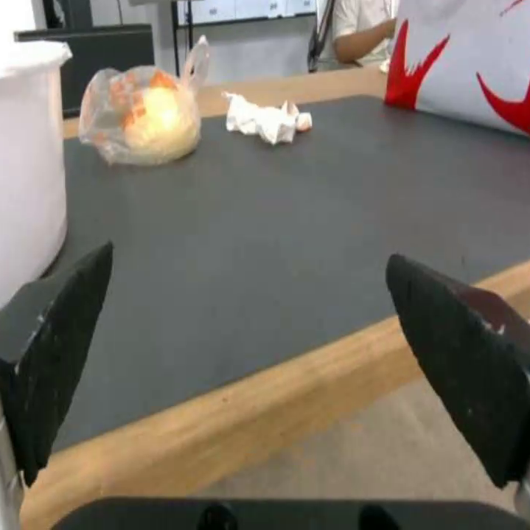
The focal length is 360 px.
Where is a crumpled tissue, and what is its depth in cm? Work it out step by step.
Pixel: (267, 119)
Endpoints: (226, 114), (311, 127)
Span in pixels = sqrt((311 - 226)^2 + (127 - 114)^2) = 86 px
Real span: about 10.7 cm
Depth = focal length * real span / span in pixels = 360 * 10.7 / 86 = 44.8 cm
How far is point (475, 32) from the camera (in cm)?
38.5
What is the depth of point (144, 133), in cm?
34.7
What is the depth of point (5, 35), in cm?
61.0
